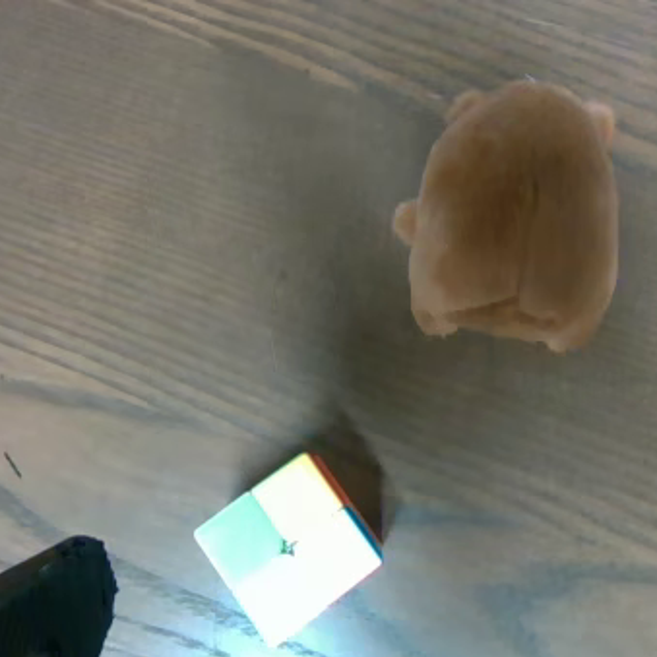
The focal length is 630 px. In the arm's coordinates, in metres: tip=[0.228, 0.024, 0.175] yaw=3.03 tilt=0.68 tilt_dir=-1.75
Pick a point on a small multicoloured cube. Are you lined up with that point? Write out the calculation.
Small multicoloured cube: pixel (289, 543)
Spot straight below the gripper: (373, 519)
Gap right in the picture ≈ -0.030 m
Gap up in the picture ≈ -0.006 m
Picture right, in the arm's axes = (cos(yaw), sin(yaw)) = (cos(3.03), sin(3.03)) = (-0.994, 0.111)
Picture up, in the arm's axes = (-sin(yaw), cos(yaw)) = (-0.111, -0.994)
Move = gap right × picture right + gap up × picture up = -0.030 × (-0.994, 0.111) + (-0.006) × (-0.111, -0.994) = (0.030, 0.003) m
New position = tip + move = (0.228, 0.024) + (0.030, 0.003) = (0.258, 0.027) m
Length of the move = √(0.030² + 0.003²) = 0.030 m
Lined up (within 0.02 m)? 0.030 ≥ 0.02, so no
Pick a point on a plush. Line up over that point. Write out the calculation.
Plush: pixel (508, 221)
Spot straight below the gripper: (373, 519)
Gap right in the picture ≈ 0.045 m
Gap up in the picture ≈ 0.107 m
Picture right, in the arm's axes = (cos(yaw), sin(yaw)) = (cos(3.03), sin(3.03)) = (-0.994, 0.111)
Picture up, in the arm's axes = (-sin(yaw), cos(yaw)) = (-0.111, -0.994)
Move = gap right × picture right + gap up × picture up = 0.045 × (-0.994, 0.111) + 0.107 × (-0.111, -0.994) = (-0.057, -0.101) m
New position = tip + move = (0.228, 0.024) + (-0.057, -0.101) = (0.171, -0.077) m
Length of the move = √((-0.057)² + (-0.101)²) = 0.116 m
Lined up already (within 0.02 m)? 0.116 ≥ 0.02, so no
